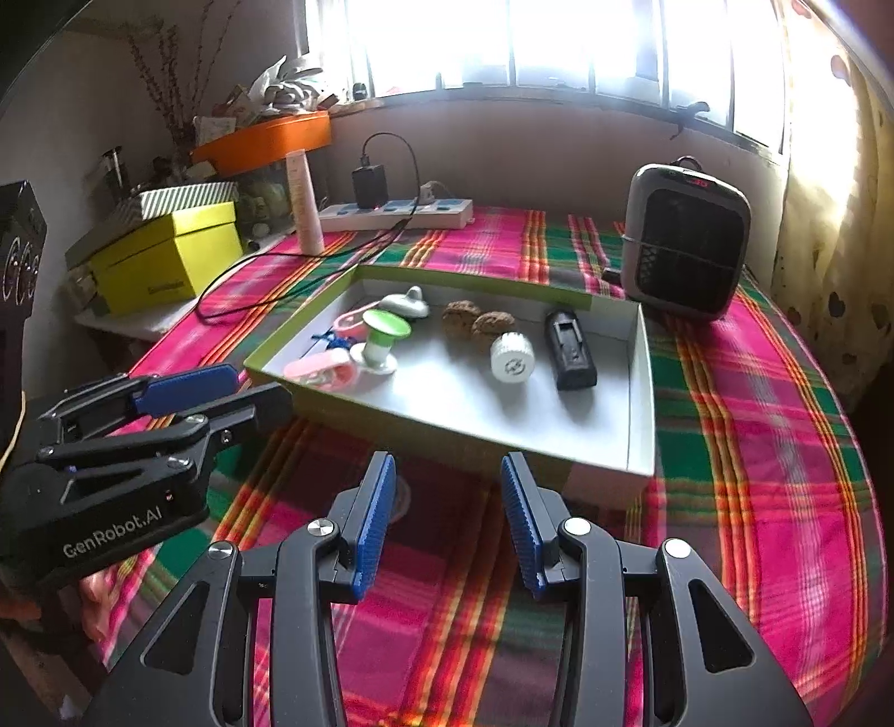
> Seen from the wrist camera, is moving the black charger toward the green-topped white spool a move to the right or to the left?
left
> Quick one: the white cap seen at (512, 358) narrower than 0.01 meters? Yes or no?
no
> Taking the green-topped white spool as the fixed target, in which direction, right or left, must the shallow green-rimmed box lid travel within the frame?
left
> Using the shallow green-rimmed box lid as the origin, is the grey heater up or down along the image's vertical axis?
up
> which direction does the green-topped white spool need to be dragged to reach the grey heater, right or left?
right
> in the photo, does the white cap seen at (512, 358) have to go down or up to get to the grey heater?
up
